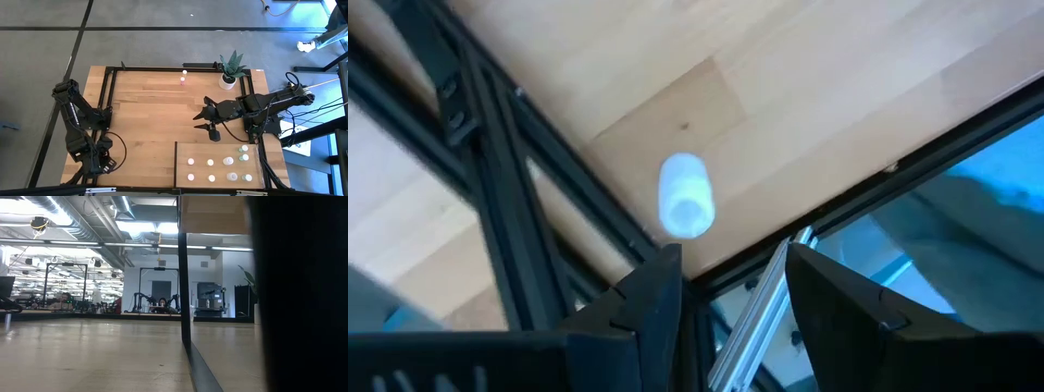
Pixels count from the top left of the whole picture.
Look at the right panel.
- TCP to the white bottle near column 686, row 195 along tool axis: 3.7 inches
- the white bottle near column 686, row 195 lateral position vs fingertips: left by 0.7 inches
